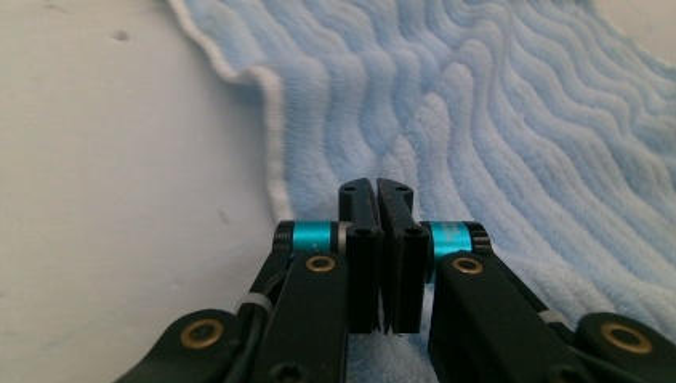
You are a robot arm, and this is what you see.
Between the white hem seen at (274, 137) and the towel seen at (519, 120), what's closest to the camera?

the white hem

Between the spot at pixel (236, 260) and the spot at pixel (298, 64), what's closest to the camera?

the spot at pixel (236, 260)

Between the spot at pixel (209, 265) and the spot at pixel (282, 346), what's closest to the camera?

the spot at pixel (282, 346)

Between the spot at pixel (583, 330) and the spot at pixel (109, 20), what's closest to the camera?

the spot at pixel (583, 330)

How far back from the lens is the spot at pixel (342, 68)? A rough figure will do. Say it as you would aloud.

fifteen centimetres

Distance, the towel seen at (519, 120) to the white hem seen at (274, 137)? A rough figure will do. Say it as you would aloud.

twelve centimetres

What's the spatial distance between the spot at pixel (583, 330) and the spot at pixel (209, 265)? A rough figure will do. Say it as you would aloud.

nine centimetres

